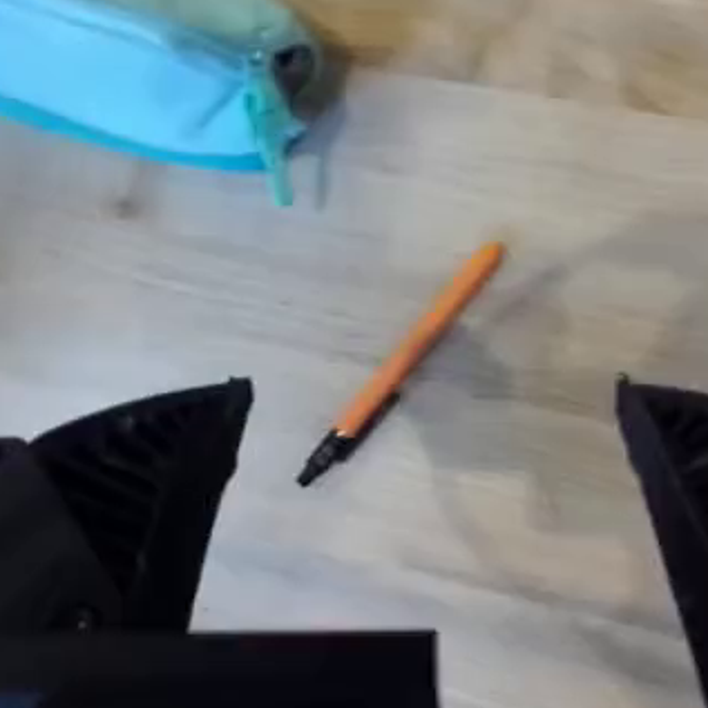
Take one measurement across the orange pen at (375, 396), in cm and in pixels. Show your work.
True span ≈ 14.5 cm
Edges: (303, 486), (498, 245)
Span in the image = sqrt((498 - 303)^2 + (486 - 245)^2) = 310 px
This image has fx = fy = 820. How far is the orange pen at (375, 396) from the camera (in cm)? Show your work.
Depth = focal length * true span / span in the image = 820 * 14.5 / 310 = 38.4 cm
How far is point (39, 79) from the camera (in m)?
0.344
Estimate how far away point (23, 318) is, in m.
0.414
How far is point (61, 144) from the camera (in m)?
0.406
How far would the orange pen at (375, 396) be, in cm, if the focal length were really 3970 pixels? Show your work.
Depth = focal length * true span / span in the image = 3970 * 14.5 / 310 = 185.7 cm
